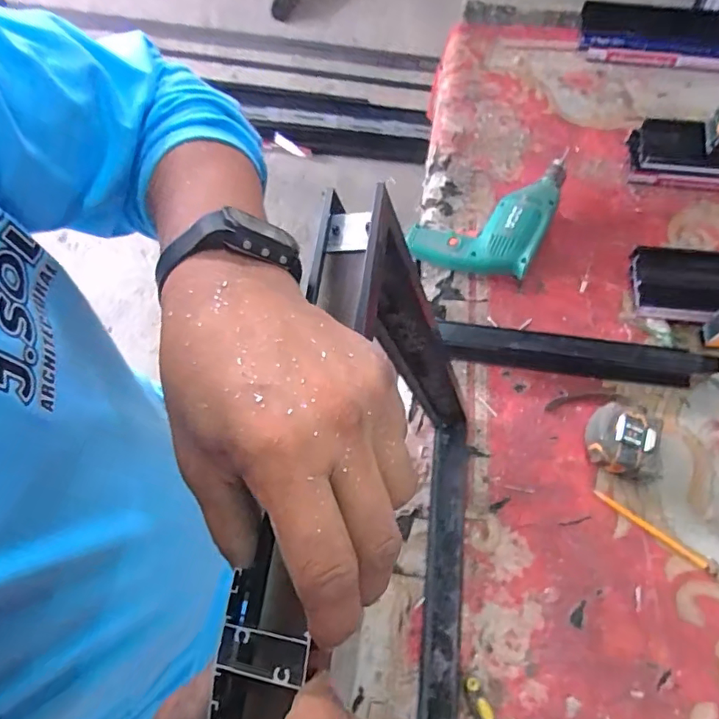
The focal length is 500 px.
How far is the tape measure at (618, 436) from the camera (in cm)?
61.0
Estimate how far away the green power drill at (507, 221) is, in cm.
73.5
